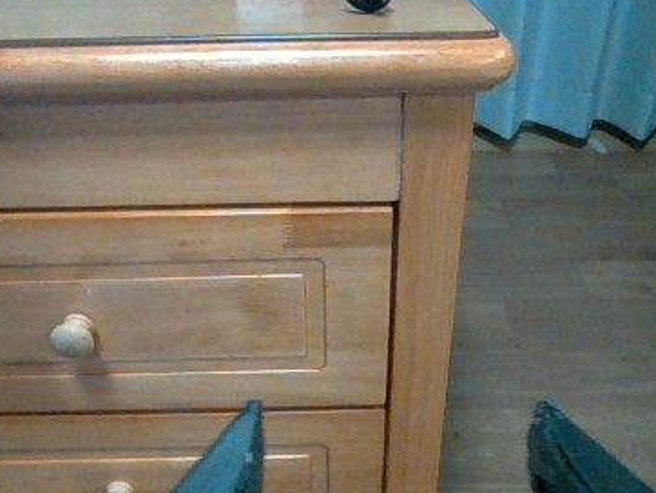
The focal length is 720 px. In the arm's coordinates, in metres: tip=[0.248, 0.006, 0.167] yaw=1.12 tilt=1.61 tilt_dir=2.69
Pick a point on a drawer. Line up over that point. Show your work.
Drawer: pixel (212, 310)
Spot straight below the gripper: below the picture
Gap right in the picture ≈ -0.080 m
Gap up in the picture ≈ 0.288 m
Picture right, in the arm's axes = (cos(yaw), sin(yaw)) = (cos(1.12), sin(1.12)) = (0.436, 0.900)
Picture up, in the arm's axes = (-sin(yaw), cos(yaw)) = (-0.900, 0.436)
Move = gap right * picture right + gap up * picture up = -0.080 * (0.436, 0.900) + 0.288 * (-0.900, 0.436) = (-0.294, 0.054) m
Target = tip + move = (0.248, 0.006) + (-0.294, 0.054) = (-0.046, 0.060) m
Distance to move = sqrt((-0.294)^2 + 0.054^2) = 0.299 m
Lined up to begin with (within 0.02 m)? 0.299 >= 0.02, so no
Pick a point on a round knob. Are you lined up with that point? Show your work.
Round knob: pixel (73, 339)
Spot straight below the gripper: below the picture
Gap right in the picture ≈ -0.158 m
Gap up in the picture ≈ 0.267 m
Picture right, in the arm's axes = (cos(yaw), sin(yaw)) = (cos(1.12), sin(1.12)) = (0.436, 0.900)
Picture up, in the arm's axes = (-sin(yaw), cos(yaw)) = (-0.900, 0.436)
Move = gap right * picture right + gap up * picture up = -0.158 * (0.436, 0.900) + 0.267 * (-0.900, 0.436) = (-0.309, -0.026) m
Target = tip + move = (0.248, 0.006) + (-0.309, -0.026) = (-0.061, -0.020) m
Distance to move = sqrt((-0.309)^2 + (-0.026)^2) = 0.310 m
Lined up (within 0.02 m)? 0.310 >= 0.02, so no
